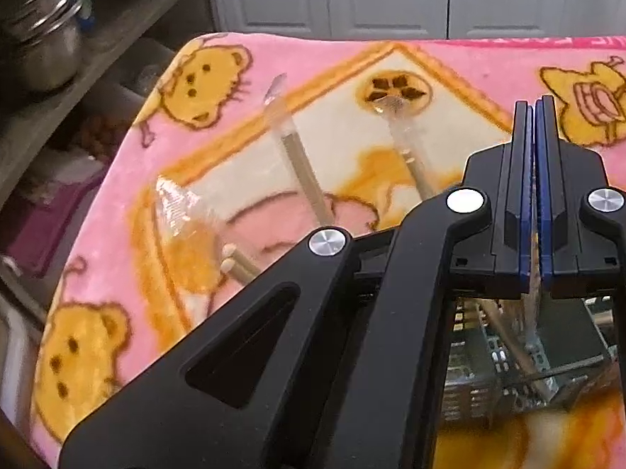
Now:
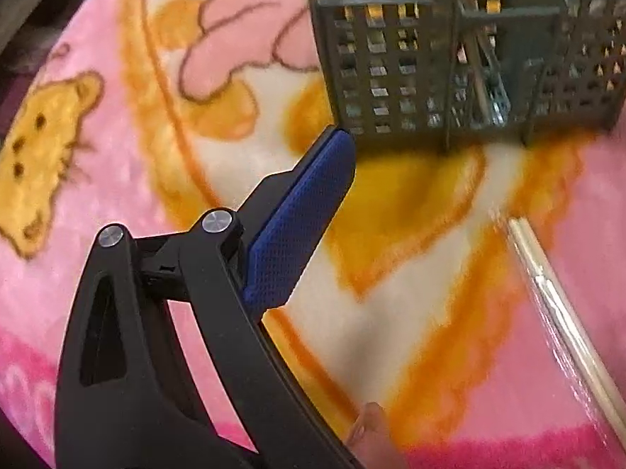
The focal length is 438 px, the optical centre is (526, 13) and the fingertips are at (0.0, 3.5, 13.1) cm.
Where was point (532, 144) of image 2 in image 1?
[575, 409]
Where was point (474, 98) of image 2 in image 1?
[517, 372]
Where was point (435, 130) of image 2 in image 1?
[479, 415]
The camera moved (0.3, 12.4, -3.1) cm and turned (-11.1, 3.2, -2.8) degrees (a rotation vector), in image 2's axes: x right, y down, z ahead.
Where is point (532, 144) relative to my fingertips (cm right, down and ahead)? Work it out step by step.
Match in image 1: (575, 409)
Lens distortion: too large to triangulate
Depth by eye ≈ 25.6 cm
Right of the camera ≈ 0.4 cm
Down from the camera ≈ 7.9 cm
From the fingertips = (right, down, depth) - fingertips = (0.4, 7.9, 25.6) - (0.0, 3.5, 13.1) = (0.4, 4.4, 12.5) cm
Between the fingers? no
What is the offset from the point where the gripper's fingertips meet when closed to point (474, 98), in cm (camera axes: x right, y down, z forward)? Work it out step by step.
Match in image 1: (517, 372)
Lens distortion: too large to triangulate
Depth by eye ≈ 23.5 cm
Right of the camera = (x - centre x) * depth / focal length = (474 - 526) * 23.5 / 438 = -2.8 cm
Down from the camera = (y - centre y) * depth / focal length = (98 - 13) * 23.5 / 438 = 4.6 cm
From the fingertips = (right, down, depth) - fingertips = (-2.8, 4.6, 23.5) - (0.0, 3.5, 13.1) = (-2.8, 1.1, 10.4) cm
Between the fingers? no
